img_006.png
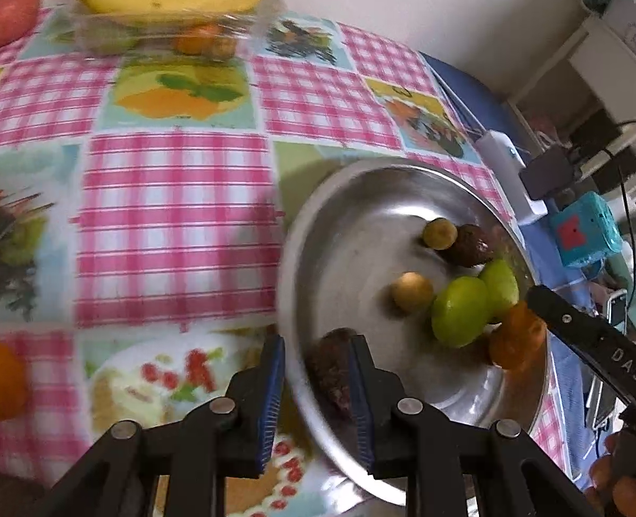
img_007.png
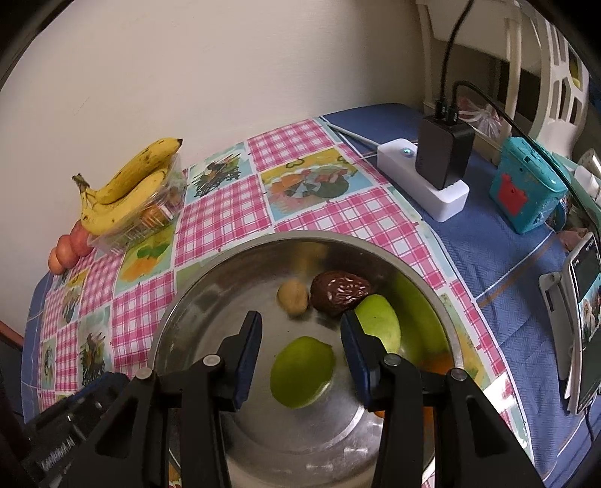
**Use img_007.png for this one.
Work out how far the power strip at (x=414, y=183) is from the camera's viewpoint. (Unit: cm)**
roughly 21.0 cm

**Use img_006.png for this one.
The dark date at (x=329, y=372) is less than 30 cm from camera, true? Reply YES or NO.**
YES

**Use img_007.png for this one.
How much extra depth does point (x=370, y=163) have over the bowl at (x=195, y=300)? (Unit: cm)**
roughly 8.3 cm

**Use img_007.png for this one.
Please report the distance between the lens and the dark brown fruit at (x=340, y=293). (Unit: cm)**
roughly 16.2 cm

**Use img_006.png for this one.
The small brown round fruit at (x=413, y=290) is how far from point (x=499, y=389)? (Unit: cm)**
roughly 12.3 cm

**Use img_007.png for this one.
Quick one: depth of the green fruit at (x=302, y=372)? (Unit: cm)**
roughly 12.8 cm

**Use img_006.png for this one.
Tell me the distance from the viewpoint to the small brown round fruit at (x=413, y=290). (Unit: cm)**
roughly 20.0 cm

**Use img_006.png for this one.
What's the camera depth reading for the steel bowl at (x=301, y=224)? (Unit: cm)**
roughly 17.0 cm

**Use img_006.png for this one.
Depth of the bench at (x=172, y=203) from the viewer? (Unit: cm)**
roughly 17.7 cm

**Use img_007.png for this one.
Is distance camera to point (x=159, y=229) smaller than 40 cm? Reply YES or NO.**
YES

